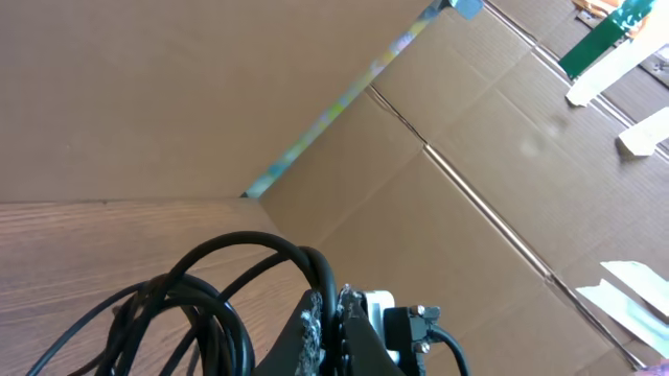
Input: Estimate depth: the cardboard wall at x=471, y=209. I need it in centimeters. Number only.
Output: 76.4
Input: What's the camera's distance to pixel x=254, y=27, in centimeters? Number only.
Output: 49.7
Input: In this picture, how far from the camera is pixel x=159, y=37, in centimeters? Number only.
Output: 41.6
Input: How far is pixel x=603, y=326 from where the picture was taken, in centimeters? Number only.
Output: 66.9
